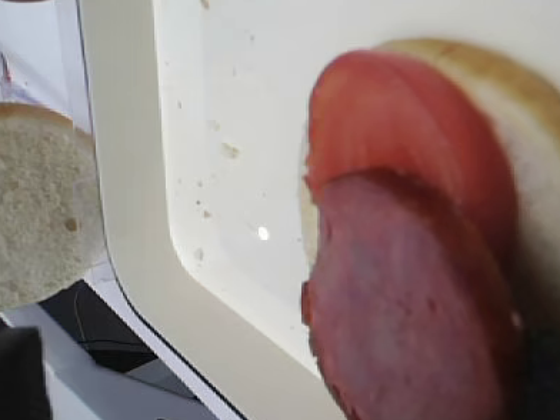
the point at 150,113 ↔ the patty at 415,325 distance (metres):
0.164
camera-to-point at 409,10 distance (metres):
0.154
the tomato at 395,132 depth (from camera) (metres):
0.136
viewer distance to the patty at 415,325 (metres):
0.126
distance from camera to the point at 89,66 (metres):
0.246
